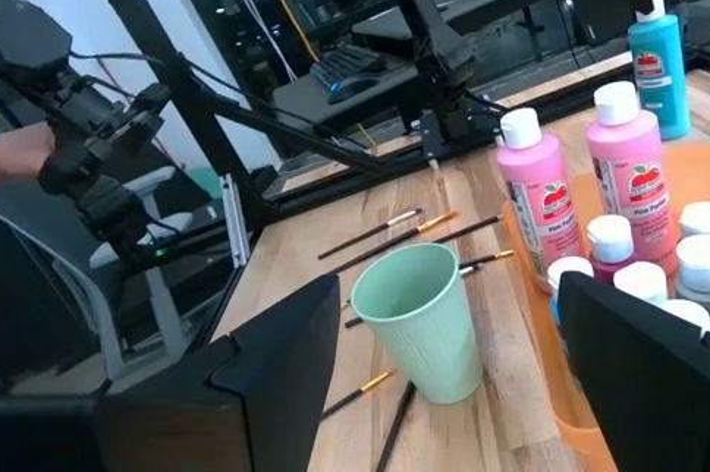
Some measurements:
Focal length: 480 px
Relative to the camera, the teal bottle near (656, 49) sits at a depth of 0.515 m.
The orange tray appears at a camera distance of 0.422 m.
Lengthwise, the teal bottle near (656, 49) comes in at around 0.147 m.
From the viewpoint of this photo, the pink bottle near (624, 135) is 0.331 m away.
